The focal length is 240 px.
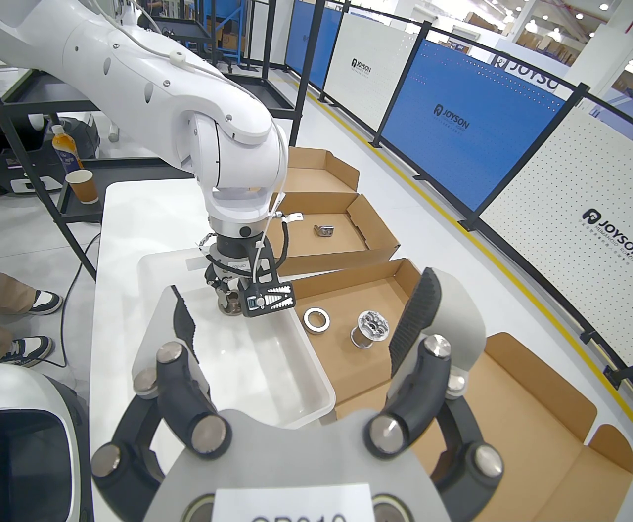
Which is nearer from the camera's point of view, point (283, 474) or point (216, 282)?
point (283, 474)

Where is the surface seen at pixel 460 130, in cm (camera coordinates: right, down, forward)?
(74.5, -68.5, 120.2)

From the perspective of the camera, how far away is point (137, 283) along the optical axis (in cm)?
39.9

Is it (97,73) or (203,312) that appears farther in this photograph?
(203,312)

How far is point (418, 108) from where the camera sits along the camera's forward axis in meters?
1.346

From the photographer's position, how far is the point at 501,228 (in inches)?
43.24

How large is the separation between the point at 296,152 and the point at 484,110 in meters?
1.054

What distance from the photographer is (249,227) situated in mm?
300

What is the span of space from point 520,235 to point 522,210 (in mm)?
107

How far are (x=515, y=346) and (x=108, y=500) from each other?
1.550ft

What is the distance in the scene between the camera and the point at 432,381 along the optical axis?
0.229 feet

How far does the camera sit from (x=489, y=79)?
103.5cm

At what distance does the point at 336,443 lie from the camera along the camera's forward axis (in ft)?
0.184

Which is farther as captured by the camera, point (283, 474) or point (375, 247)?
point (375, 247)

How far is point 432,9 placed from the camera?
2.681m

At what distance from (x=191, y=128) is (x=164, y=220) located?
33.8 cm

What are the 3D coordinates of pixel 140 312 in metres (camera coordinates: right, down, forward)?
(-0.286, 0.083, 0.373)

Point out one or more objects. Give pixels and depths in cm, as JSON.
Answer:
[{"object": "dark rack", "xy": [64, 207], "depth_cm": 60.4}, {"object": "tray", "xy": [276, 345], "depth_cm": 39.1}]
